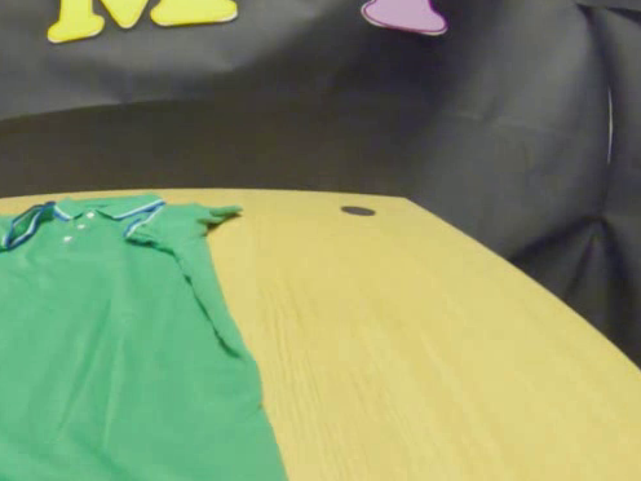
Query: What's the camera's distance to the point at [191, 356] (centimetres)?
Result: About 23.9 centimetres
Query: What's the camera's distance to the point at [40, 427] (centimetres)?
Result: About 15.7 centimetres
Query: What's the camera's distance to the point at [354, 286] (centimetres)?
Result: About 36.6 centimetres
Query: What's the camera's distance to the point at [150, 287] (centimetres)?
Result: About 32.0 centimetres
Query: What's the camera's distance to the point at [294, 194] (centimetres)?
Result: About 68.5 centimetres
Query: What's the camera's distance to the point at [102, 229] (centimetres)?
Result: About 45.1 centimetres
